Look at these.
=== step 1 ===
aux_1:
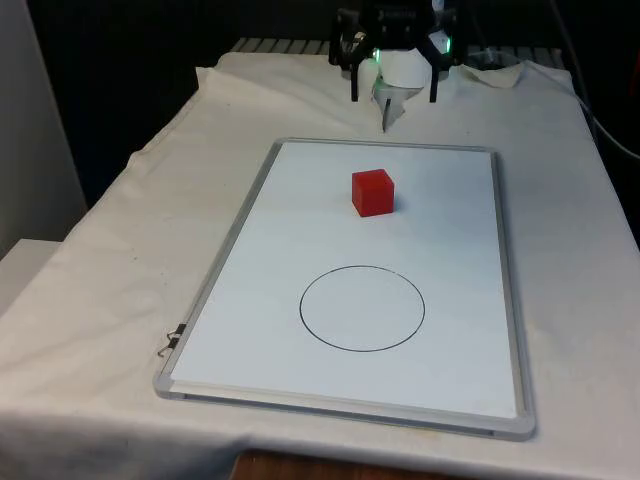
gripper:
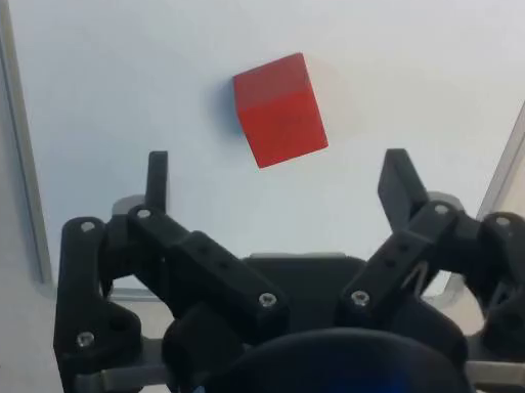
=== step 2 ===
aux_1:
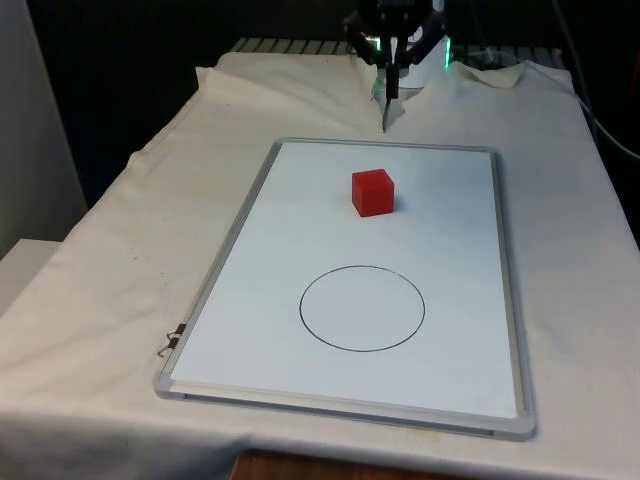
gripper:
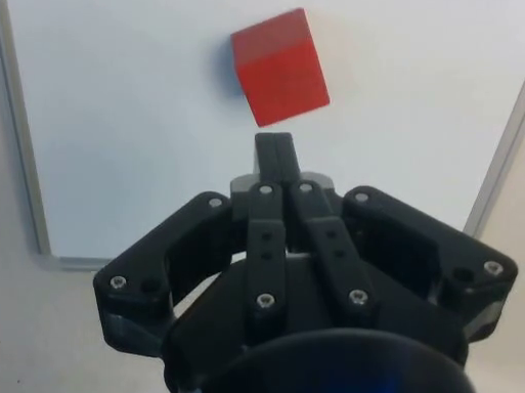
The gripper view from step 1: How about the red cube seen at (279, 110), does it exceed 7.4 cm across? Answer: no
